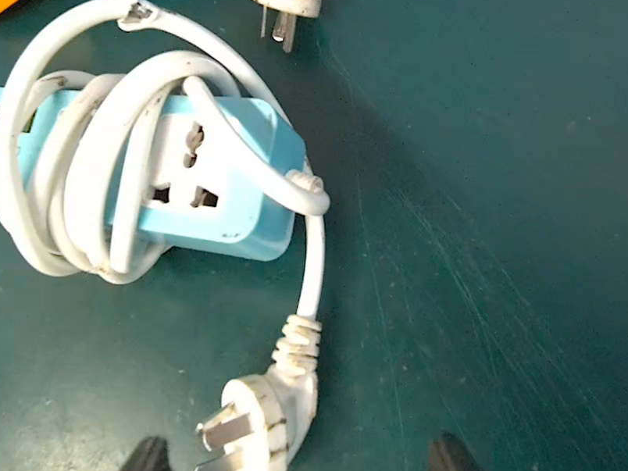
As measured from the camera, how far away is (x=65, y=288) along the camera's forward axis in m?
0.246

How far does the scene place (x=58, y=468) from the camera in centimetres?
22.2

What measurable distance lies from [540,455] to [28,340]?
217mm

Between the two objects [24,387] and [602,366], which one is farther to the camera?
[24,387]

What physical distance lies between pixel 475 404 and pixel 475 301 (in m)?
0.036

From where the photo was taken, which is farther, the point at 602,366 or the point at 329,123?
the point at 329,123

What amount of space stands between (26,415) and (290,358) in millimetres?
124

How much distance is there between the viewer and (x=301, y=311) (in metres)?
0.209

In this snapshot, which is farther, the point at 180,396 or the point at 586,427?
the point at 180,396

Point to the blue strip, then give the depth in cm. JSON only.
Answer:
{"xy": [107, 177], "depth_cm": 18.3}

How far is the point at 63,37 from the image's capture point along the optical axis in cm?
17.5

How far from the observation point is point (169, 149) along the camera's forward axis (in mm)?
191

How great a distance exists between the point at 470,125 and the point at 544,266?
65mm

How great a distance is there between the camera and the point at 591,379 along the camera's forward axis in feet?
0.658

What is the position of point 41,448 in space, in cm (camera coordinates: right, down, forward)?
(-11.6, 8.3, 22.5)

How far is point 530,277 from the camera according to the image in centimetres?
21.4

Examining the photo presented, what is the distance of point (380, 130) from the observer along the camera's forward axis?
0.799ft

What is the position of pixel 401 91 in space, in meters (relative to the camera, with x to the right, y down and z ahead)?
(0.041, -0.065, 0.248)
